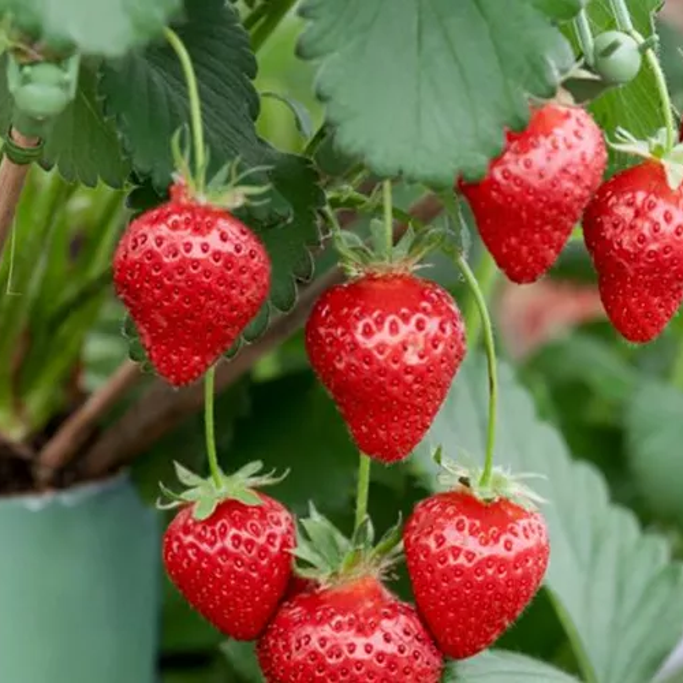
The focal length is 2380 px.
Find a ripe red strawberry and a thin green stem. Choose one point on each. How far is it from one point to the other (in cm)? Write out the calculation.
Ripe red strawberry: pixel (190, 283), depth ≈ 44.1 cm
Thin green stem: pixel (489, 364), depth ≈ 47.8 cm
Difference in the image plane ≈ 5.9 cm
Depth difference = 47.8 − 44.1 = 3.7 cm
Straight-line distance = √(difference in the image plane² + depth difference²) = √(5.9² + 3.7²) = 7.0 cm
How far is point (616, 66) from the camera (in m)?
0.446
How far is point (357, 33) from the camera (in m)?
0.444
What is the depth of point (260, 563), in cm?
48.2
